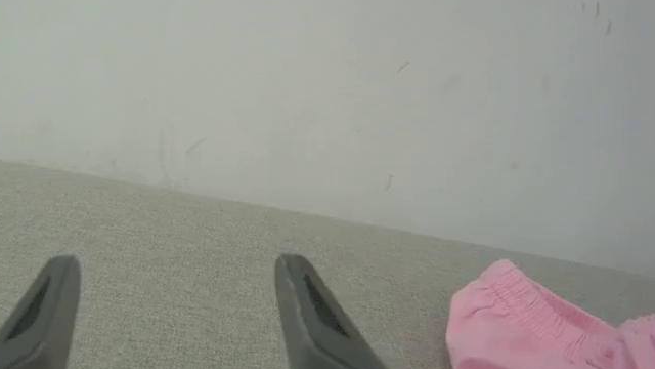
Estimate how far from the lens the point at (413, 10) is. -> The depth is 536 mm.
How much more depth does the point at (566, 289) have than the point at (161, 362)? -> Roughly 206 mm farther from the camera.
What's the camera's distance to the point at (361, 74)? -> Close to 560 mm.
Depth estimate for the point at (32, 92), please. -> The point at (32, 92) sits about 520 mm away.
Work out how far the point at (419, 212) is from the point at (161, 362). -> My estimate is 447 mm.
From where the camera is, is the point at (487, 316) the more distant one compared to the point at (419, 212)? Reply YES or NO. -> NO
